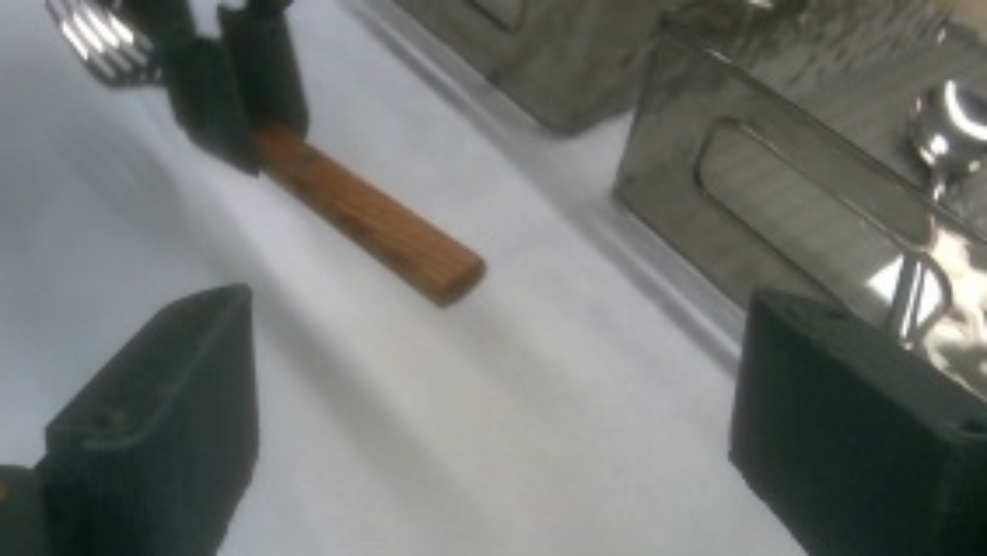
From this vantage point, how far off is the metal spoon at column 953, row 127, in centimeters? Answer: about 31.1 centimeters
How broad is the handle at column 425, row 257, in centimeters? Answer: about 1.5 centimeters
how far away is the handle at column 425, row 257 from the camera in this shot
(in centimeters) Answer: about 18.5 centimeters
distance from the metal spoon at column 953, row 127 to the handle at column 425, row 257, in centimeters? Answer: about 25.8 centimeters
